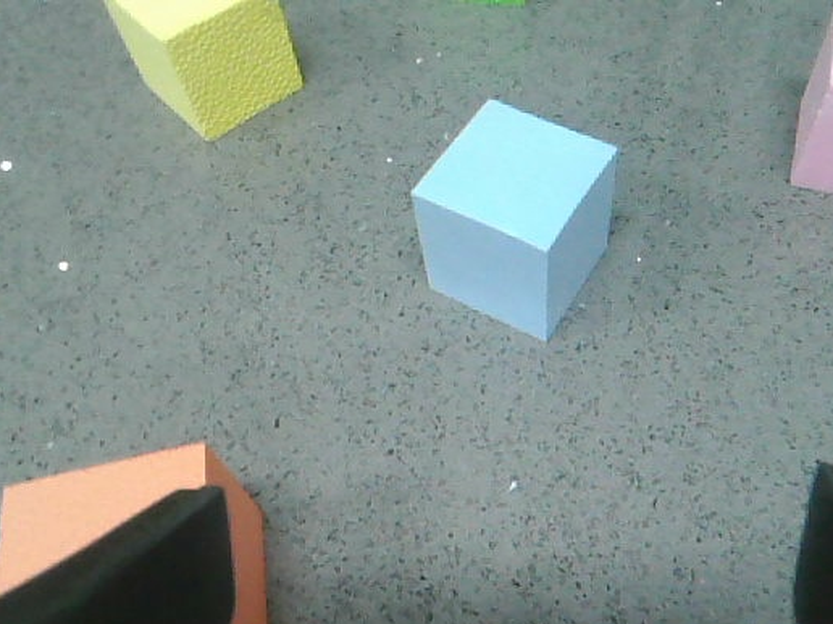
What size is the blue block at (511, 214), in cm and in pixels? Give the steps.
Real span ≈ 8.3 cm
Edges: (469, 305), (554, 124)
Apparent span = √((554 − 469)² + (305 − 124)²) = 200 px
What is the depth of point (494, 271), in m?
0.314
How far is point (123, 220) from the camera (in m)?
0.378
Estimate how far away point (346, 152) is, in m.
0.398
